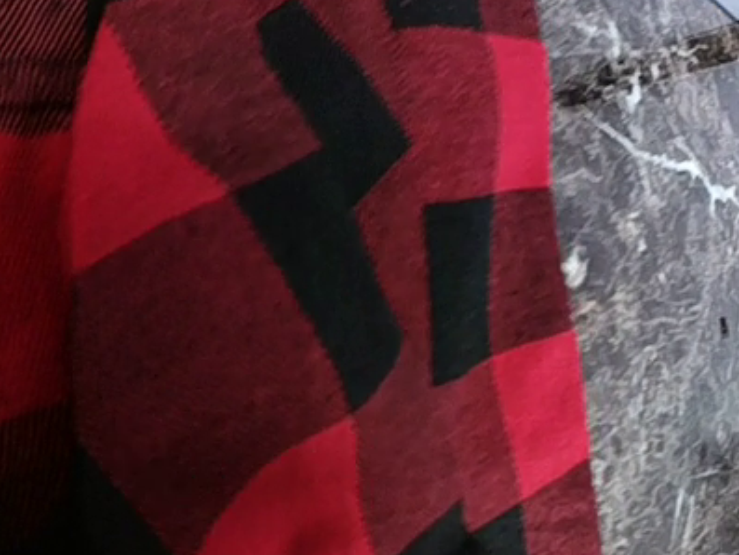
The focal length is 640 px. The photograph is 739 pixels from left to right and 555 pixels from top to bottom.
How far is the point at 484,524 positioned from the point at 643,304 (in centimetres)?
13.0

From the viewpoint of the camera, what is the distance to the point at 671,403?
241 millimetres

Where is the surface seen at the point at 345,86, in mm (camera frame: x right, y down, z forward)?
(-5, -37, 119)

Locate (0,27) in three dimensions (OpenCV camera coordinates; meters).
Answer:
(-0.052, -0.036, 0.076)

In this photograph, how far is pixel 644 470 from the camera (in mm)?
220

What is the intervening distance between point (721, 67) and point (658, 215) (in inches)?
8.05

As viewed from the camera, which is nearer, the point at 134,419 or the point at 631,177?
the point at 134,419

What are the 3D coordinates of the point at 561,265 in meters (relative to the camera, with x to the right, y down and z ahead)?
(0.049, -0.003, 0.158)

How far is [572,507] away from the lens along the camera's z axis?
158 mm

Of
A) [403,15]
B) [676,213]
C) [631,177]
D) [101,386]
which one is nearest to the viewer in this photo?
[101,386]

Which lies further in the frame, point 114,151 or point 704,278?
point 704,278

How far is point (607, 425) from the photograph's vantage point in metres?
0.20

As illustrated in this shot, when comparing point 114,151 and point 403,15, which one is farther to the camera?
point 403,15

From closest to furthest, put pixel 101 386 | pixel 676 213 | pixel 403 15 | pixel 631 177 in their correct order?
pixel 101 386 → pixel 403 15 → pixel 631 177 → pixel 676 213

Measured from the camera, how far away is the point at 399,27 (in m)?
0.13

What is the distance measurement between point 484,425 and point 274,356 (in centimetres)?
6.3

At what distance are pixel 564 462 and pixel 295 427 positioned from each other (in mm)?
91

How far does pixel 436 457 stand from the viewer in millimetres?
126

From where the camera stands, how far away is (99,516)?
7.3cm

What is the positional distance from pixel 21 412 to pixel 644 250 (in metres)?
0.23

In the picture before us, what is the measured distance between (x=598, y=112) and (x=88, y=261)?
20.0 cm

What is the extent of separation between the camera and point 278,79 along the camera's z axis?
10.9cm

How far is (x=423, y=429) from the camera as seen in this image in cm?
12.4
